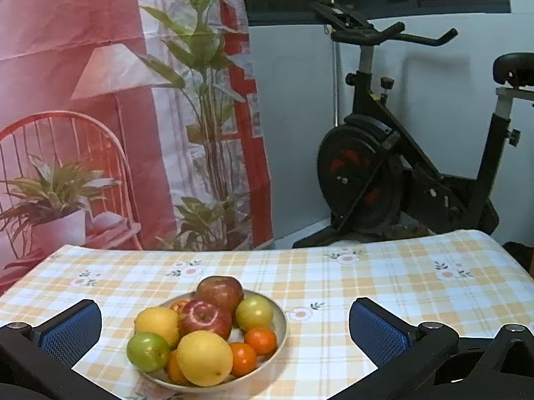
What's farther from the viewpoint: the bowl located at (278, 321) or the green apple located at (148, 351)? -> the bowl
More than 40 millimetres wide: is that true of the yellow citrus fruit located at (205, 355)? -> yes
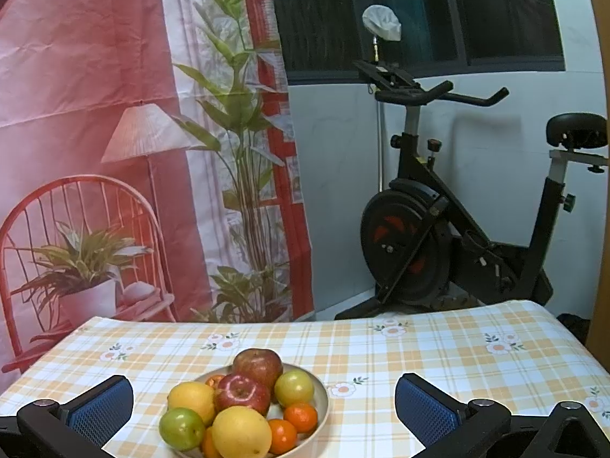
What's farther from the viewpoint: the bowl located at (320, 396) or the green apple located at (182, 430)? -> the bowl
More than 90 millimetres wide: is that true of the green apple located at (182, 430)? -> no
